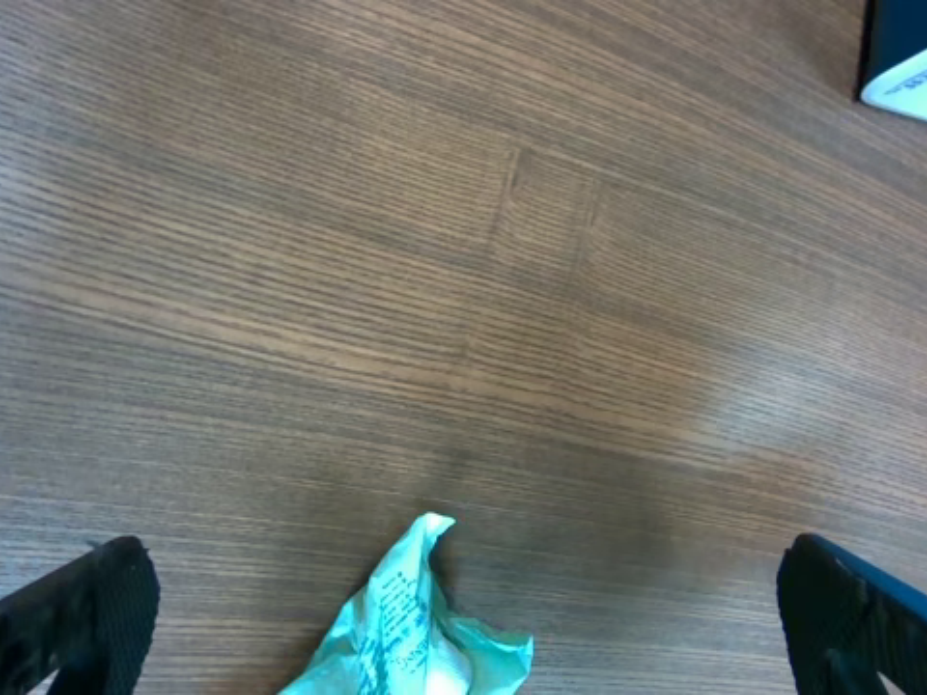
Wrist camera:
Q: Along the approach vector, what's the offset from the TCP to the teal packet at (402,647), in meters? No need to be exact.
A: Approximately 0.06 m.
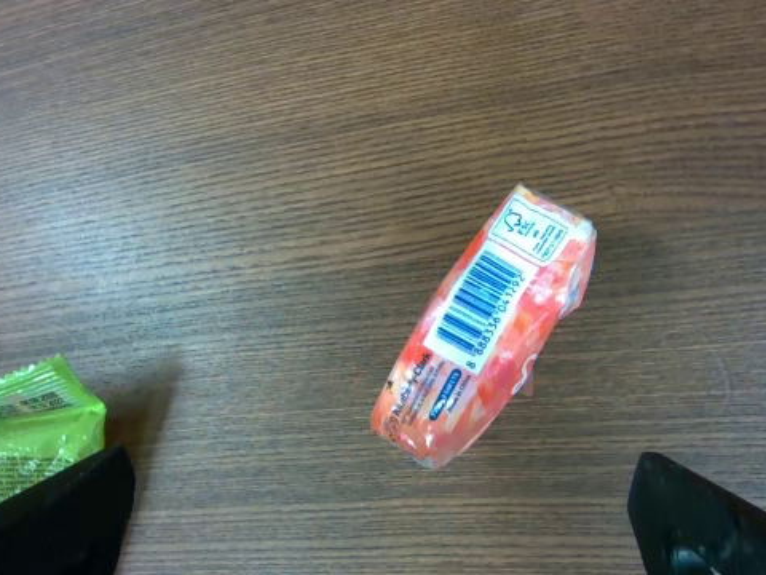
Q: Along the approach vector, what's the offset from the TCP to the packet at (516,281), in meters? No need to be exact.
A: Approximately 0.04 m.
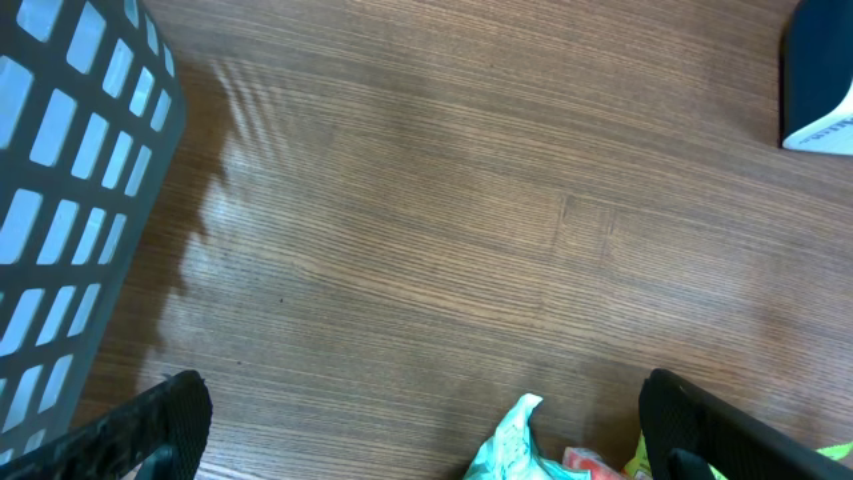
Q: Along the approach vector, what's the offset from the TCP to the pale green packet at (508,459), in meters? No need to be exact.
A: Approximately 0.10 m.
